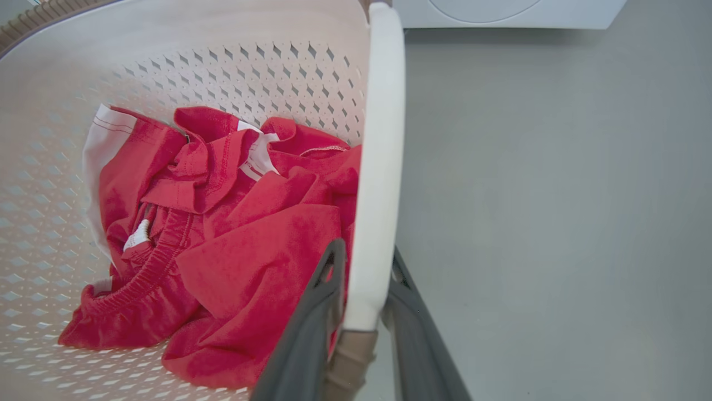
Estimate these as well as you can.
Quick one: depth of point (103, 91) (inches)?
7.4

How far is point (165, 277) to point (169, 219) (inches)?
1.5

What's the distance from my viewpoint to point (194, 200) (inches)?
6.8

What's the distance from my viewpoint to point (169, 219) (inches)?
7.0

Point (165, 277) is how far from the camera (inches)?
6.9

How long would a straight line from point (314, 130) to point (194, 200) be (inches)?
3.5

